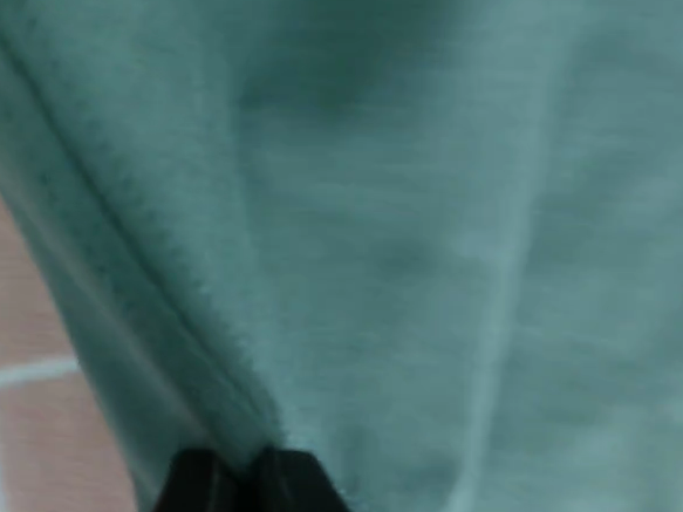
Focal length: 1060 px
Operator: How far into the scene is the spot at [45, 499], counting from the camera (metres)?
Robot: ~0.157 m.
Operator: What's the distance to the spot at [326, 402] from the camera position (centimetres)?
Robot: ~16.5 cm.
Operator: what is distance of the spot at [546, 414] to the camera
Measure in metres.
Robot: ~0.186 m.
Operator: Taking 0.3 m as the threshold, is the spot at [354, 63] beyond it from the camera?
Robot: No.
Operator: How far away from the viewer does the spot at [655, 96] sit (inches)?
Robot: ~6.8 in.
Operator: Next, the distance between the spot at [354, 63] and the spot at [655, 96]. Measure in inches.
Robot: ~2.1 in.
